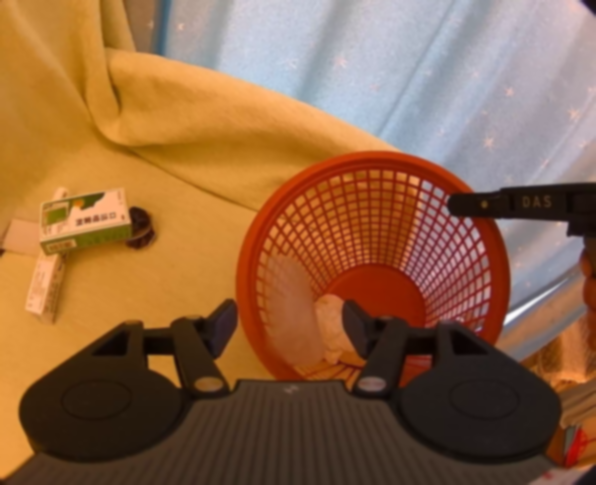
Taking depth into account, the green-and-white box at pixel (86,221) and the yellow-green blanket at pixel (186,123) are 0.187 m apart.
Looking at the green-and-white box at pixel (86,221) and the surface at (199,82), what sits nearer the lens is the green-and-white box at pixel (86,221).
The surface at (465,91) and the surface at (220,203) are 0.475 m apart.
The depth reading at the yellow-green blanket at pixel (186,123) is 0.344 m.
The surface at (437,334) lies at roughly 0.083 m from the camera.
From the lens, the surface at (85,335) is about 0.232 m away.
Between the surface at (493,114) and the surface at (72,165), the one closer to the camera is the surface at (72,165).
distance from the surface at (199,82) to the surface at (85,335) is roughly 0.337 m
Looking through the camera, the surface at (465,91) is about 0.393 m away.
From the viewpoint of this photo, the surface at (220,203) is 0.410 m away.
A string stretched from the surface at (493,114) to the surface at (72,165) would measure 0.736 m.
